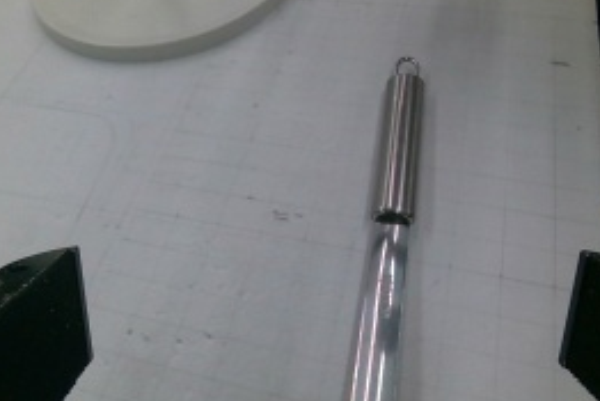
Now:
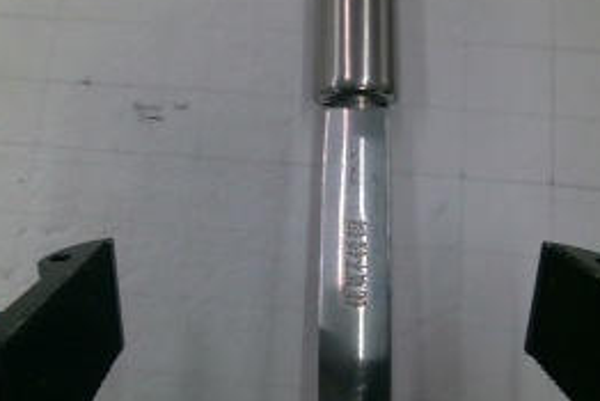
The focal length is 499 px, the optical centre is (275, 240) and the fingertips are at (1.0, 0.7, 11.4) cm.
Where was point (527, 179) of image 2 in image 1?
[487, 272]
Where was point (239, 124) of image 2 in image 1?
[329, 227]
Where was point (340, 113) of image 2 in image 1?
[383, 226]
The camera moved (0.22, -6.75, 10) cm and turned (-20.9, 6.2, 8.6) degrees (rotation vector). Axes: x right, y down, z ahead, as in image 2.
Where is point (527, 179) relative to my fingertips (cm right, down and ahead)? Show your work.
Same point in image 1: (487, 272)
Lens distortion: small
Without the rotation = (487, 272) rotated by (20.9, -6.2, -8.6) degrees = (424, 59)
Shift in y = 59 - 179 = -120 px
Pixels from centre = 59 - 240 = -181 px
Depth = (focal length * move down - pixels from centre * move ahead) / shift = (499 * (-6.75) - (-181) * 10) / (-120) = (-3368.25 - (-1810)) / (-120) = -1558.25 / (-120) = 13.0 cm
Right of the camera = (x - centre x) * depth / focal length = (527 - 275) * 13.0 / 499 = 6.6 cm
Down from the camera = (y - centre y) * depth / focal length = (179 - 240) * 13.0 / 499 = -1.6 cm
From the fingertips = (right, down, depth) - fingertips = (6.6, -1.6, 13.0) - (1.0, 0.7, 11.4) = (5.6, -2.3, 1.6) cm
Between the fingers? no
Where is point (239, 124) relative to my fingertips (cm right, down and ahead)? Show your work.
Same point in image 1: (329, 227)
Lens distortion: small
Without the rotation = (329, 227) rotated by (20.9, -6.2, -8.6) degrees = (259, 31)
Shift in y = 31 - 124 = -93 px
Pixels from centre = 31 - 240 = -209 px
Depth = (focal length * move down - pixels from centre * move ahead) / shift = (499 * (-6.75) - (-209) * 10) / (-93) = (-3368.25 - (-2090)) / (-93) = -1278.25 / (-93) = 13.7 cm
Right of the camera = (x - centre x) * depth / focal length = (239 - 275) * 13.7 / 499 = -1.0 cm
Down from the camera = (y - centre y) * depth / focal length = (124 - 240) * 13.7 / 499 = -3.2 cm
From the fingertips = (right, down, depth) - fingertips = (-1.0, -3.2, 13.7) - (1.0, 0.7, 11.4) = (-2.0, -3.9, 2.3) cm
Between the fingers? no
